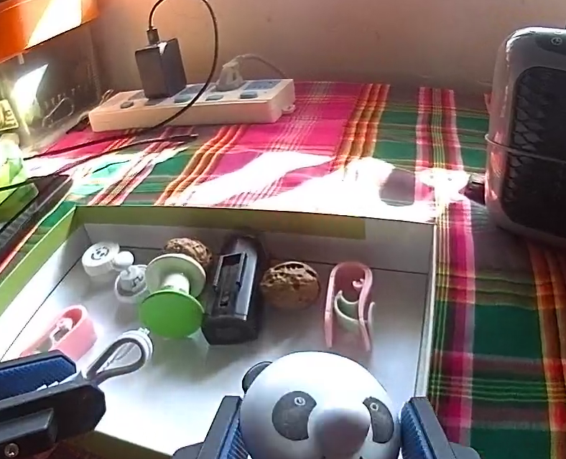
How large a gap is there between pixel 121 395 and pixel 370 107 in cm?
37.5

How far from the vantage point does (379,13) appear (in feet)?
1.61

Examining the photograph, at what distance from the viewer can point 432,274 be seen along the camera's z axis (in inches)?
7.66

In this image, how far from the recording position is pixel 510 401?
0.545 ft

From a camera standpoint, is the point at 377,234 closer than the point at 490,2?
Yes

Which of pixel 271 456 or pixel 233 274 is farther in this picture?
pixel 233 274

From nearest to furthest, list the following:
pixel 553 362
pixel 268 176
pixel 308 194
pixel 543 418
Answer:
pixel 543 418, pixel 553 362, pixel 308 194, pixel 268 176

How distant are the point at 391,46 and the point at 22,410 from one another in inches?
21.01

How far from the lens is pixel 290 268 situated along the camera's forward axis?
8.62 inches

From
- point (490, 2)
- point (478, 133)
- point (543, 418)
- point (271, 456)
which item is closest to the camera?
point (271, 456)

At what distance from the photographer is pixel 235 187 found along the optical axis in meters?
0.34

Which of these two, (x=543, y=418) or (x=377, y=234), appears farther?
(x=377, y=234)

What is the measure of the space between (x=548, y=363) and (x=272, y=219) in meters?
0.16

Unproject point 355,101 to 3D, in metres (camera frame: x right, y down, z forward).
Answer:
(0.078, -0.144, 0.474)

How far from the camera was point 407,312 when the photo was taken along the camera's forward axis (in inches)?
8.48

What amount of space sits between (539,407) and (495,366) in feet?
0.10

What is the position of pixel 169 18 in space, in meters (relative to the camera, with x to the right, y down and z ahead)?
(-0.168, -0.315, 0.586)

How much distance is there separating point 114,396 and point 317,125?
1.037ft

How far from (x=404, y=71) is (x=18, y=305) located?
487 millimetres

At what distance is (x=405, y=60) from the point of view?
0.51 meters

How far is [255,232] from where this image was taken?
10.05 inches

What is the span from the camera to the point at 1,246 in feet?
1.05

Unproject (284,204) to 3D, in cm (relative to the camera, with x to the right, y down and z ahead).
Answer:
(0.1, -1.8, 31.3)
